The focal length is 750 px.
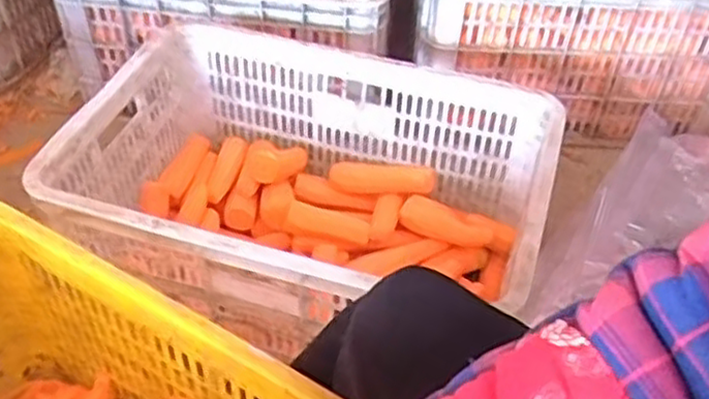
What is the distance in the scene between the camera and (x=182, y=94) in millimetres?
1060

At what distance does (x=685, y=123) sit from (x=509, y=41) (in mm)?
354

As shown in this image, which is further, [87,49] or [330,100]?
[87,49]

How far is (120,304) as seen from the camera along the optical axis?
0.677 m

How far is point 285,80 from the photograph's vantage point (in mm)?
1007

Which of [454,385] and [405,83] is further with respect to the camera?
[405,83]

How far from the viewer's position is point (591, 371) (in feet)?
0.943

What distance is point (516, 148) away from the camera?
97.1 cm

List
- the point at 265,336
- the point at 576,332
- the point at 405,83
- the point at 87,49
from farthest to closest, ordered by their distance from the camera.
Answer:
the point at 87,49 → the point at 405,83 → the point at 265,336 → the point at 576,332

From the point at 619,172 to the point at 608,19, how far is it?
0.244 metres

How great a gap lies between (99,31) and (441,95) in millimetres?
566

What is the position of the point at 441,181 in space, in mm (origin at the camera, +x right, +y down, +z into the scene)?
(121, -25, 1036)

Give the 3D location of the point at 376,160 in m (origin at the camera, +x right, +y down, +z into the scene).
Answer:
(0.031, -0.054, 1.048)

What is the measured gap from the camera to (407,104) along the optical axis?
3.188 ft

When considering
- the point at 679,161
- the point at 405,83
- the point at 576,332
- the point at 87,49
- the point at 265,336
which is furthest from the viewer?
the point at 87,49

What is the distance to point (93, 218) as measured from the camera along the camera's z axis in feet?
2.491

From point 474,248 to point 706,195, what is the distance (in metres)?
0.326

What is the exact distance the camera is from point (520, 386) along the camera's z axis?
29.6cm

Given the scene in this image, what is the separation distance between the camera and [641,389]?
0.277 meters

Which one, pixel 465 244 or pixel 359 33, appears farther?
pixel 359 33

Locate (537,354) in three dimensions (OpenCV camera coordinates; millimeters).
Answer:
(74, 62, 302)

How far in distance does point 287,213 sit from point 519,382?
0.707 m

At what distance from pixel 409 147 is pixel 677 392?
2.469 ft
